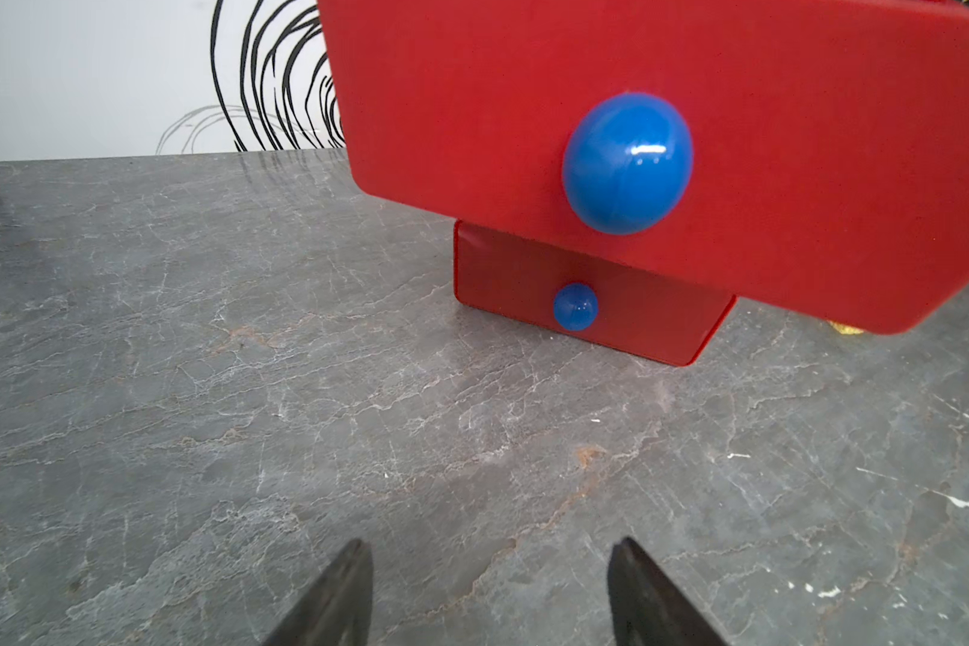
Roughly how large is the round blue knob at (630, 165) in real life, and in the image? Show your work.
Physical size ≈ 2.9 cm
Edges: (572, 136), (683, 191)
Apparent size = √((683 - 572)² + (191 - 136)²) = 124 px
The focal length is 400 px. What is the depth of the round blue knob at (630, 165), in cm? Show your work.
Depth = focal length · physical size / apparent size = 400 · 2.9 / 124 = 9.4 cm
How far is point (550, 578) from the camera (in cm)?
20.5
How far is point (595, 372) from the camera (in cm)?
29.5
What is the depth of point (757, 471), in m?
0.254
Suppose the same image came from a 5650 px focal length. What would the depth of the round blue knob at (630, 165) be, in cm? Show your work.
Depth = focal length · physical size / apparent size = 5650 · 2.9 / 124 = 132.1 cm
